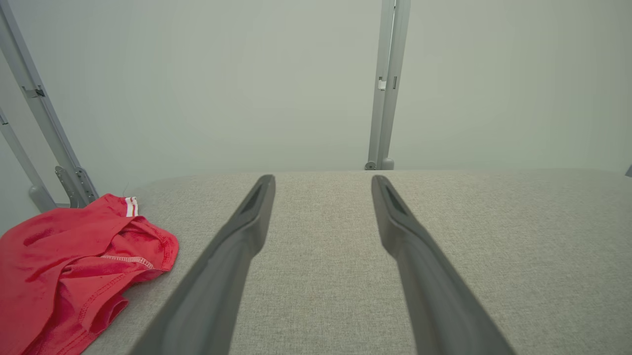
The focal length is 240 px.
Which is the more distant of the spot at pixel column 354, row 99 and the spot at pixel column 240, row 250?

The spot at pixel column 354, row 99 is the farther one.

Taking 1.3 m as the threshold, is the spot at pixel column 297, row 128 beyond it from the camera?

Nope

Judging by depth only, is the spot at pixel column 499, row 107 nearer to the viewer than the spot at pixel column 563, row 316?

Nope

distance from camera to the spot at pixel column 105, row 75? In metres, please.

Looks like 0.65 m.

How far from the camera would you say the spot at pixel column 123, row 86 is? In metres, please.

Close to 0.67 m.

